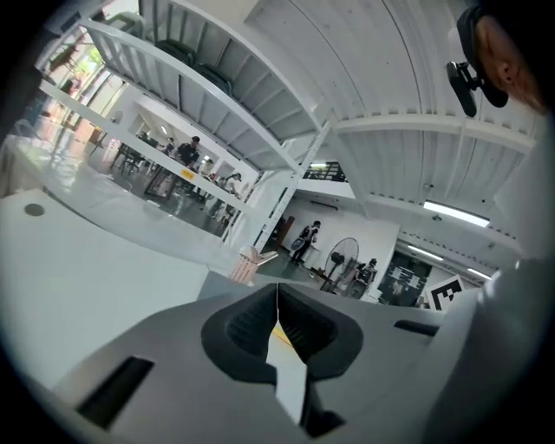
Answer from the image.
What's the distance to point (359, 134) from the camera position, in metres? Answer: 1.769 metres.
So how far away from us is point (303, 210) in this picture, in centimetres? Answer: 573.2 centimetres.
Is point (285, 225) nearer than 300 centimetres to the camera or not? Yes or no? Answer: No.
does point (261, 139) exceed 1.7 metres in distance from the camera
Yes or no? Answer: No.
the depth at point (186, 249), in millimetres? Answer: 737 millimetres.
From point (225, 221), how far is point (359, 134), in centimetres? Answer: 393.6 centimetres.
